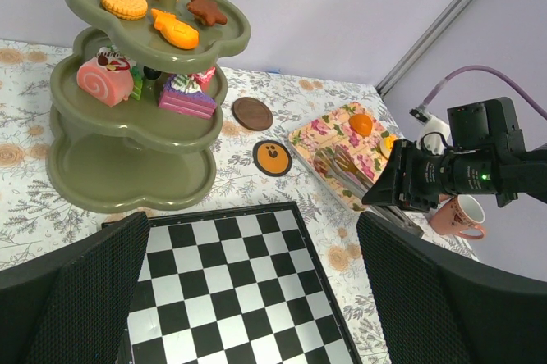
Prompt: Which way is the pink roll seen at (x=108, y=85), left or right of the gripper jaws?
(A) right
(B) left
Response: (B) left

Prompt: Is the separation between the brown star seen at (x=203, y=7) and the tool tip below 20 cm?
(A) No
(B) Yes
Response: (A) No

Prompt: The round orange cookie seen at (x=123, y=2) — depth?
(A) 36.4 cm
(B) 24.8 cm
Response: (A) 36.4 cm

